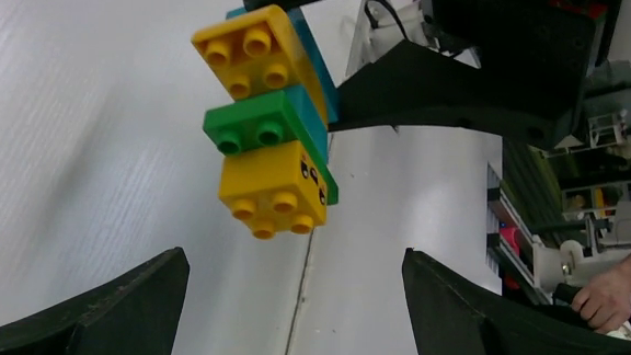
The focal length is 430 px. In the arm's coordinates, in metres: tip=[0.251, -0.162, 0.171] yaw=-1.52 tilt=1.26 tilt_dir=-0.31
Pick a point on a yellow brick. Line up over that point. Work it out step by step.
Yellow brick: at (273, 189)
Where the gripper would land: (90, 283)
Gap right in the picture ≈ -0.011 m (measured parallel to the ground, though from here the point appears right of the landing spot)
Gap up in the picture ≈ 0.025 m
Picture right, in the arm's axes = (cos(yaw), sin(yaw)) = (cos(-1.52), sin(-1.52)) = (0.051, -0.999)
Picture up, in the arm's axes = (-sin(yaw), cos(yaw)) = (0.999, 0.051)
Move = gap right * picture right + gap up * picture up = -0.011 * (0.051, -0.999) + 0.025 * (0.999, 0.051) = (0.024, 0.012) m
New position = tip + move = (0.251, -0.162) + (0.024, 0.012) = (0.275, -0.150) m
Distance to move = sqrt(0.024^2 + 0.012^2) = 0.027 m
Lined up to begin with (within 0.02 m)? 0.027 >= 0.02, so no
